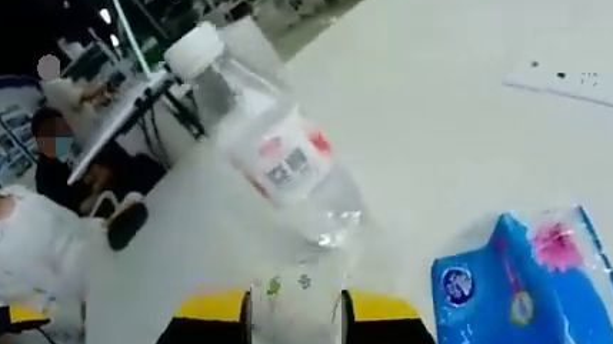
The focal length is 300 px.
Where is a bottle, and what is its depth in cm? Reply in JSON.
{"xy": [252, 117], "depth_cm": 15.6}
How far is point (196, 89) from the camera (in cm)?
15.8
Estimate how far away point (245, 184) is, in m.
0.362
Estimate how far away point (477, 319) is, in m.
0.119
